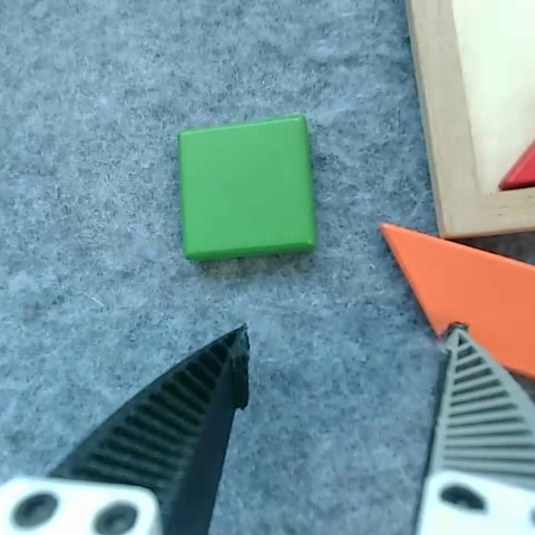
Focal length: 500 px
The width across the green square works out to 34 millimetres.
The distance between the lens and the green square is 129 millimetres.
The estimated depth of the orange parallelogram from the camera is 117 millimetres.
